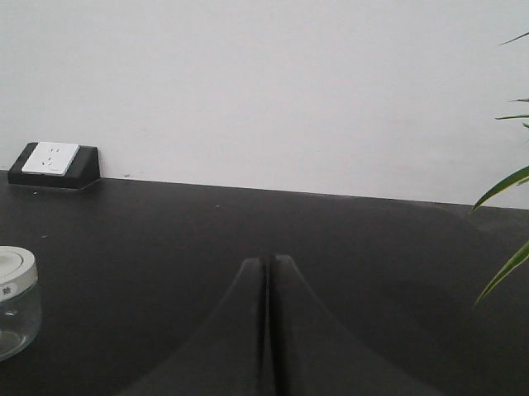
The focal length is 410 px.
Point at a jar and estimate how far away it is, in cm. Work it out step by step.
Position in the image: (15, 302)
Edges: (21, 247), (21, 351)
Size in the image = 351 − 247 = 104 px
True size ≈ 9.3 cm
Distance from the camera = focal length × true size ÷ size in the image = 410 × 9.3 ÷ 104 = 36.7 cm
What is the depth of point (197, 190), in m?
0.850
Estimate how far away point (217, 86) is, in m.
0.825
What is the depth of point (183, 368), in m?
0.069
